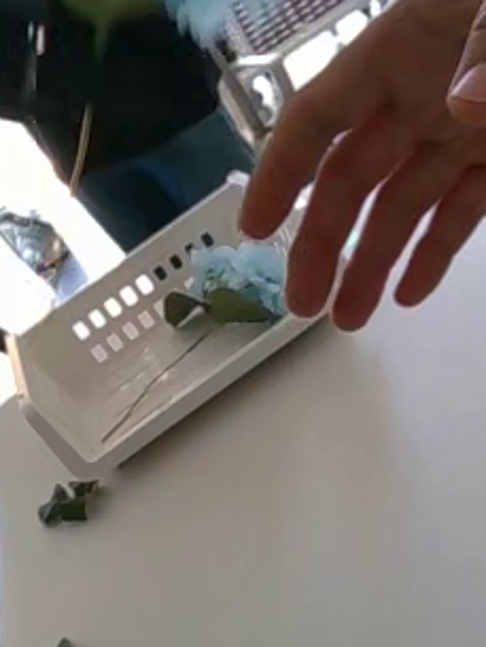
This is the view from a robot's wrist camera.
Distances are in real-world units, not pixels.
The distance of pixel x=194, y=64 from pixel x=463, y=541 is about 106 cm.
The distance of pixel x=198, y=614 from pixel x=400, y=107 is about 49 cm.
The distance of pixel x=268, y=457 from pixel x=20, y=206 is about 399 cm.
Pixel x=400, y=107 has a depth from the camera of 29 cm.
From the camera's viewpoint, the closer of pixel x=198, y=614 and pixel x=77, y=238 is pixel x=198, y=614.
